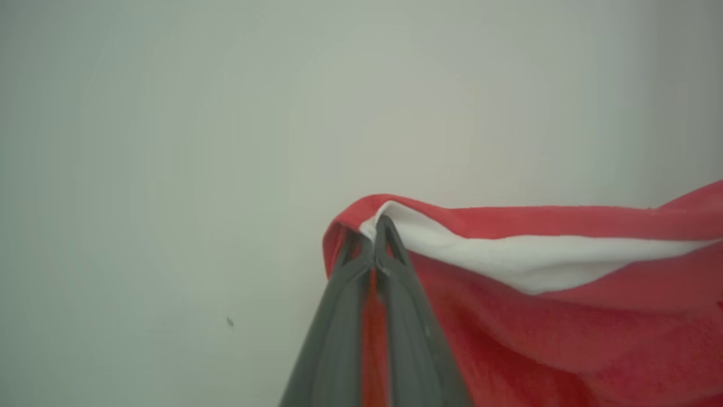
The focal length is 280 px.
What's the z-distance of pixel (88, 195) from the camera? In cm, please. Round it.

Around 17 cm.

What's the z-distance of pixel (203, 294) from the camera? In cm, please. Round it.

Around 21 cm.

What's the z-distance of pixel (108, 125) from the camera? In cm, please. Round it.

Around 17 cm.

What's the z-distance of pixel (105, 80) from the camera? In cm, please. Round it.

Around 17 cm.

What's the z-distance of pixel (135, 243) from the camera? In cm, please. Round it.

Around 19 cm.

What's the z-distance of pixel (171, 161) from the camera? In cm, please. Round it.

Around 19 cm.

